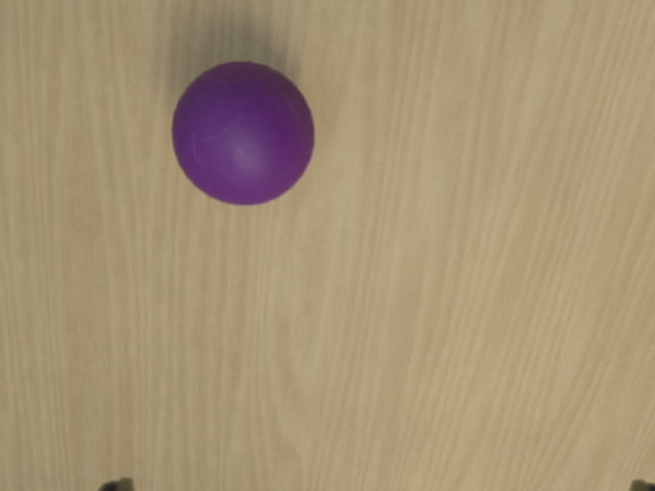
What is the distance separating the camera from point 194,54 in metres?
0.197

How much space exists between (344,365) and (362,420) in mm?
31

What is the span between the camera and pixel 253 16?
0.193m

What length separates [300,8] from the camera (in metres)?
0.192

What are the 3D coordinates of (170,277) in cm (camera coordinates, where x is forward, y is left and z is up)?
(23.3, 5.9, -1.2)

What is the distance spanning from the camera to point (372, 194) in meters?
0.220

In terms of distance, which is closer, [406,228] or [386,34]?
[386,34]

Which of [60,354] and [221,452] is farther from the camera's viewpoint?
[221,452]

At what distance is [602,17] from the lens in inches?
7.73

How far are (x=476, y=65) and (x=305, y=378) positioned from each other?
0.453 ft

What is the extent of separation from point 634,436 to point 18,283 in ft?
0.867

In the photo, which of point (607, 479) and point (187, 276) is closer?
point (187, 276)

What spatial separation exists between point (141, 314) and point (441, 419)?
0.437ft

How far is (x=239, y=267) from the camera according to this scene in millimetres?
232

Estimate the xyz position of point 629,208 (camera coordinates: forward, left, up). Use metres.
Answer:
(0.226, -0.110, 0.014)

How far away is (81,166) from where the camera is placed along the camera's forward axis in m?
0.212

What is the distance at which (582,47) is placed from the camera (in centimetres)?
20.0

